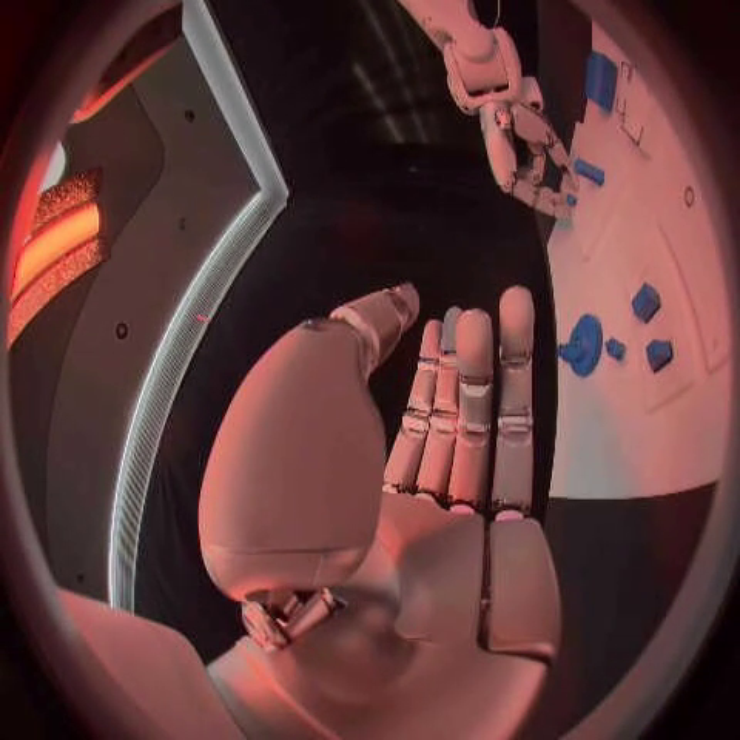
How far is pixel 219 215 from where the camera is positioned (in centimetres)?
112.9

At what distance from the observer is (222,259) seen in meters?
1.201

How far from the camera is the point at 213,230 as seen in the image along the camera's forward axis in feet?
3.661

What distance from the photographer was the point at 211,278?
1.155 metres

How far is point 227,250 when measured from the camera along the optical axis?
121.7cm

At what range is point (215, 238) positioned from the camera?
1.134 metres

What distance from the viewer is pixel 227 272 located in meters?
1.236

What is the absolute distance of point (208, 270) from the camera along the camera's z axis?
3.707 ft

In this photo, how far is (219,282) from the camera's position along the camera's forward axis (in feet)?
3.940
